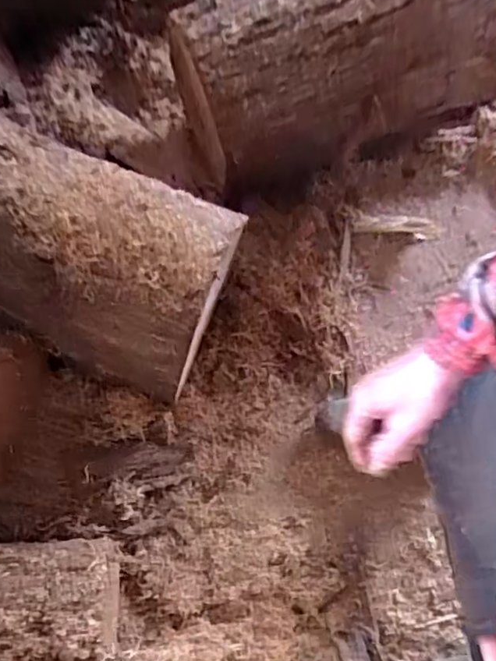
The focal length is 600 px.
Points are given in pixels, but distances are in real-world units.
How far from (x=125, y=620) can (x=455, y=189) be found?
1101 mm

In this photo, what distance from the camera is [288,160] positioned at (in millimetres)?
1206

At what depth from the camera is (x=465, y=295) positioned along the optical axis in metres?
0.477

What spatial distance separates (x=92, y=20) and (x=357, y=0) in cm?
59.0

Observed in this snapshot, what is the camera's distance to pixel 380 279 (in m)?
1.347

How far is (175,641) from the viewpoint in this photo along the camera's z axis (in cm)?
98.6

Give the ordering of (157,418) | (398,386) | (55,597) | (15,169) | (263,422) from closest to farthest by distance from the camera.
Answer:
(398,386)
(55,597)
(15,169)
(157,418)
(263,422)

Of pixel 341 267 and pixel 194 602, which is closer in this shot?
pixel 194 602

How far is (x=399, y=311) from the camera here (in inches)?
52.04

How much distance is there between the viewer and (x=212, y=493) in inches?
44.12

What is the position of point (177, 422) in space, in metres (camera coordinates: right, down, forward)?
(-0.135, 0.177, 1.121)

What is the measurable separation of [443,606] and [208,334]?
26.79 inches

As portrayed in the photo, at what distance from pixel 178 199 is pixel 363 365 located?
528mm

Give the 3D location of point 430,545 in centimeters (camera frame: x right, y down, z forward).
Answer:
(35.2, 41.8, 113.7)

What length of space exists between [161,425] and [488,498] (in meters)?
0.580

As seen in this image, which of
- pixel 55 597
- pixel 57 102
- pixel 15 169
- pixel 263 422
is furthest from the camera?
pixel 57 102

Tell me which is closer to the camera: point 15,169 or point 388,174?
point 15,169

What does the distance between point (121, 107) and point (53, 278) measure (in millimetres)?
630

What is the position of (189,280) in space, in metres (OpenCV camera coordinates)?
(-0.088, -0.067, 0.907)

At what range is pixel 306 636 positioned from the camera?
1.038 metres

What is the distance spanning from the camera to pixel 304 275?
4.127ft

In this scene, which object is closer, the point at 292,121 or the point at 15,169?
the point at 15,169

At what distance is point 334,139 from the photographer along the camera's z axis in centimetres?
119.3
